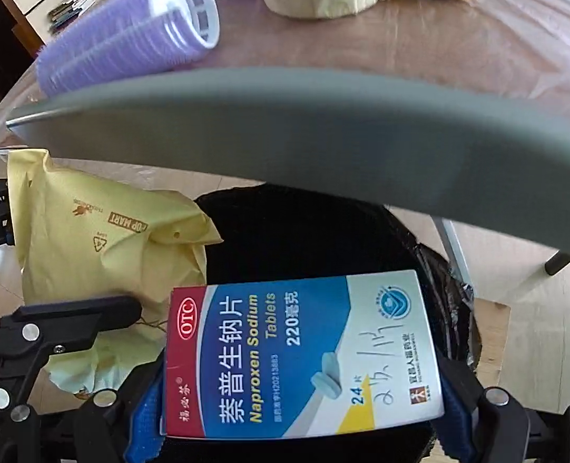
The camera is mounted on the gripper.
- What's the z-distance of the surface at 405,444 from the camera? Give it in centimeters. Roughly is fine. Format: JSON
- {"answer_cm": 14}
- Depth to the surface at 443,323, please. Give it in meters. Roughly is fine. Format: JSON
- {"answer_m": 0.16}
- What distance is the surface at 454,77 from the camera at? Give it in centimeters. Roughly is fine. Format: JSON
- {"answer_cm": 9}
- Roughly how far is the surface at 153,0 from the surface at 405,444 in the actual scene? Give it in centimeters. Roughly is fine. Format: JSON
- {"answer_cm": 24}
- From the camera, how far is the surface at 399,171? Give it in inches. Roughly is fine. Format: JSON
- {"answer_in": 3}
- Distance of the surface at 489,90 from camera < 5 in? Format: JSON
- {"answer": true}
